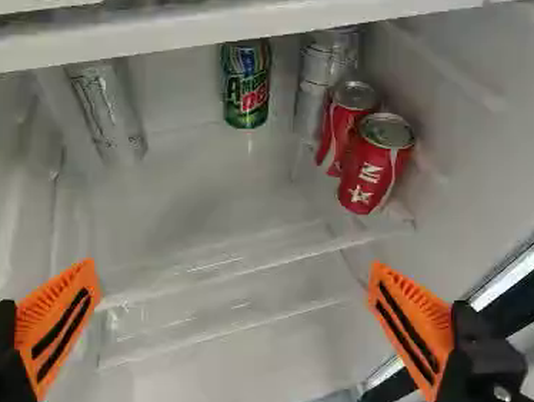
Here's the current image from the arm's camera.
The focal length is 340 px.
[request] To make the tall silver can at [97, 82] bump the red can at [380, 148] by a sideways shove, should the shove go rightward or leftward, as the camera sees it?
(a) leftward
(b) rightward
[reply] b
[request] Which side of the green can at [246, 60] needs a block so the tall silver can at [97, 82] can't slide sideways into it, left or right, from the camera's view?
(a) left
(b) right
[reply] a
[request] If the green can at [246, 60] were shoved straight away from the red can at [380, 148], which way would it slide in the camera's view, right or left?
(a) left
(b) right
[reply] a
[request] Which of the red can at [380, 148] or the tall silver can at [97, 82] sits with a smaller gap to the image's upper border?
(a) the tall silver can
(b) the red can
[reply] a
